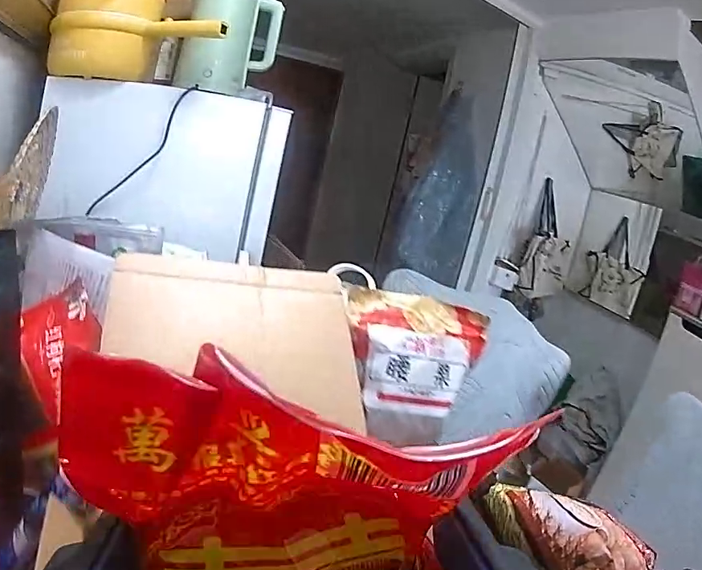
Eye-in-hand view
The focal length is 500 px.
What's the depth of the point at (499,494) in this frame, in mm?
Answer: It's about 118 mm away.
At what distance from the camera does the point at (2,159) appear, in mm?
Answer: About 816 mm from the camera.
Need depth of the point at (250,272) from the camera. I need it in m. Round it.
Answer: That's 0.48 m.
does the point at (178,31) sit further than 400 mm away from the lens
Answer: yes
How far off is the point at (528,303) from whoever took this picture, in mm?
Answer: Somewhere near 2187 mm.
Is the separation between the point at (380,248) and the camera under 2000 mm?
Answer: no
